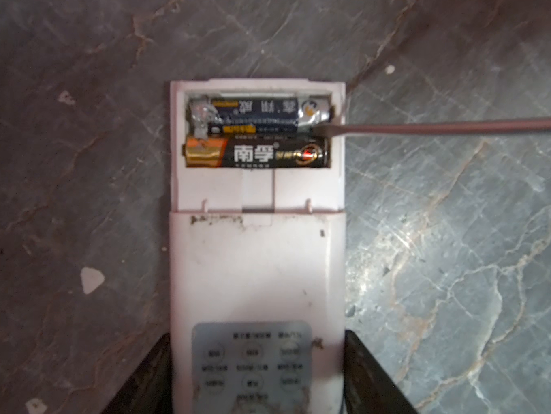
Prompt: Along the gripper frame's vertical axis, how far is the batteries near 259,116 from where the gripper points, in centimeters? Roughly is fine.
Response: 7 up

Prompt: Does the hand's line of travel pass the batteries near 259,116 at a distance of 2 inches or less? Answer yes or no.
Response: No

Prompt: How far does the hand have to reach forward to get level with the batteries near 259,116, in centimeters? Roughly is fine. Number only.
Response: 2

